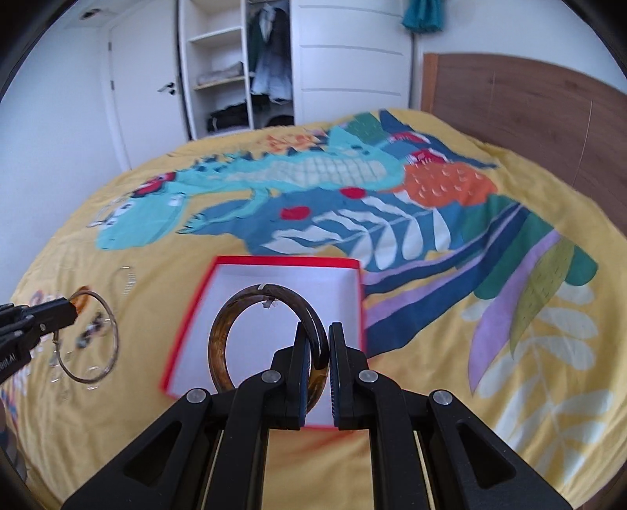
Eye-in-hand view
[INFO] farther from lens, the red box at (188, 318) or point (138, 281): Point (138, 281)
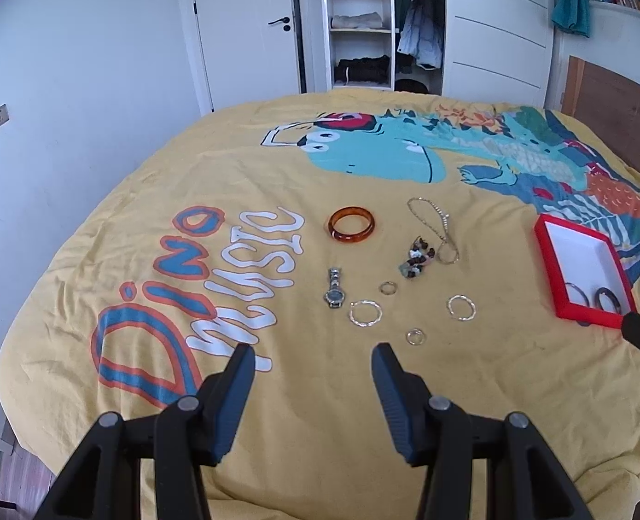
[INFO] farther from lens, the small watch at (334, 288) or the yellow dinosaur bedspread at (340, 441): The small watch
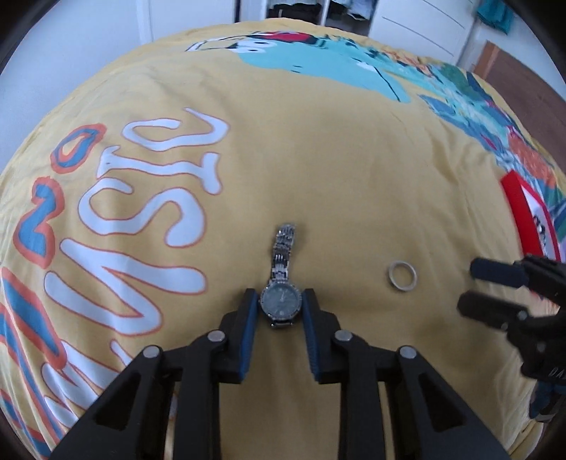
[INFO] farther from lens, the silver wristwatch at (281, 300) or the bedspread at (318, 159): The bedspread
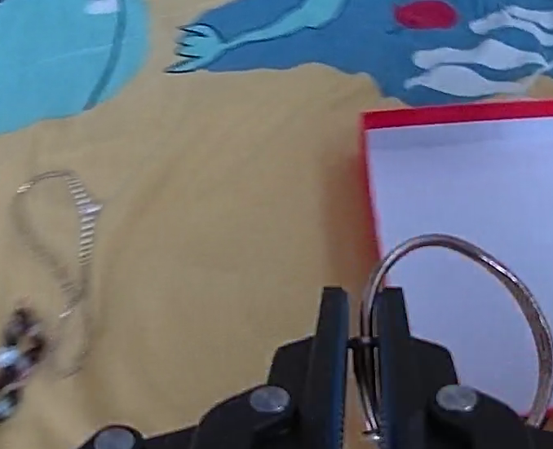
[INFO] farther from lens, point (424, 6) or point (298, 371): Point (424, 6)
